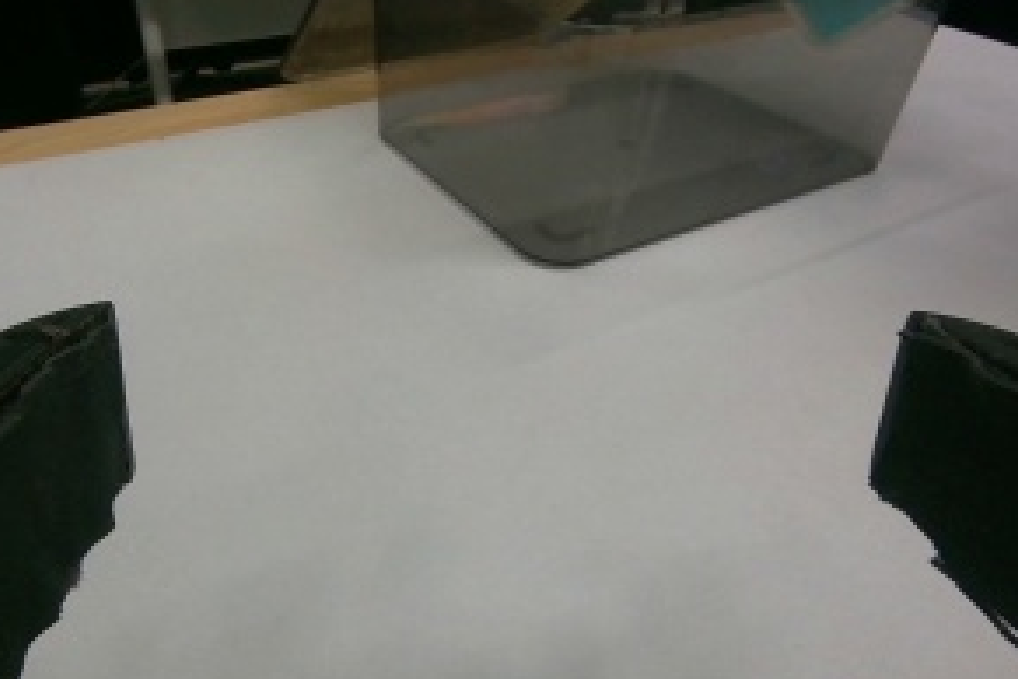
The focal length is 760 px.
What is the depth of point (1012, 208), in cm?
36.6
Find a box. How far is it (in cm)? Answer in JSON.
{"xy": [634, 117], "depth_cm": 28.1}
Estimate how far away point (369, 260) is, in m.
0.317
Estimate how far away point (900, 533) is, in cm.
21.1
